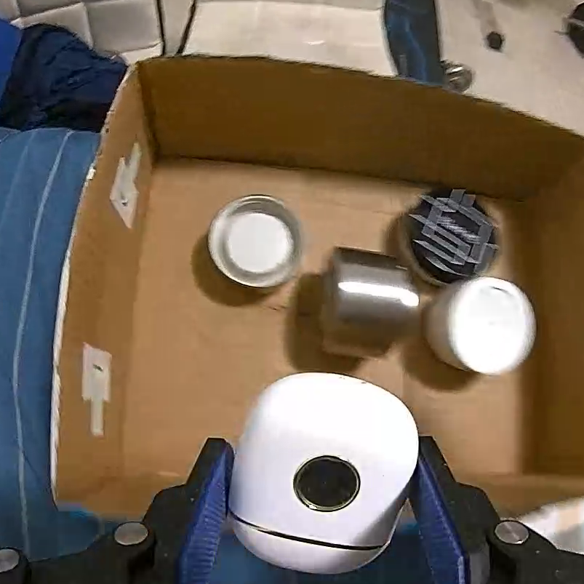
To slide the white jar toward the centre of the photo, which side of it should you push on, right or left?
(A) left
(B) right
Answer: B
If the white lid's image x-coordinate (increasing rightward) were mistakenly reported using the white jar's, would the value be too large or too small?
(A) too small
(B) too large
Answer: B
